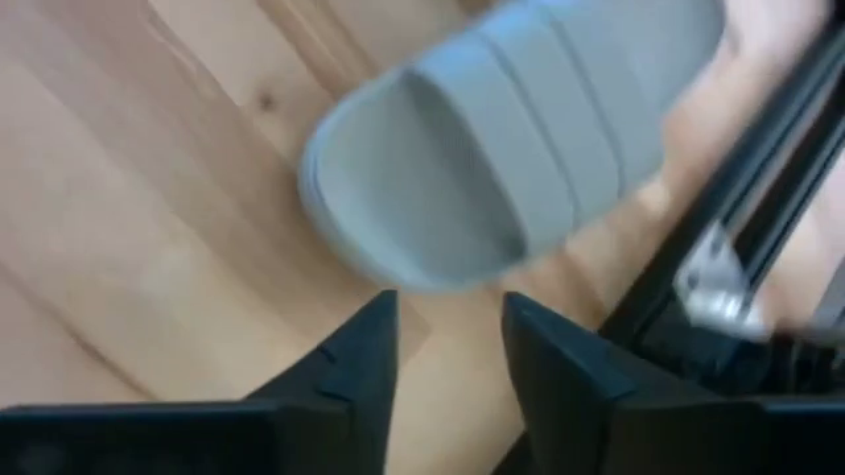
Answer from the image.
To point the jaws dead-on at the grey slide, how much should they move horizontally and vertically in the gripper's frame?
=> right 3.7 centimeters, up 5.0 centimeters
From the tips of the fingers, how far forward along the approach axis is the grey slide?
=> 8.1 centimeters
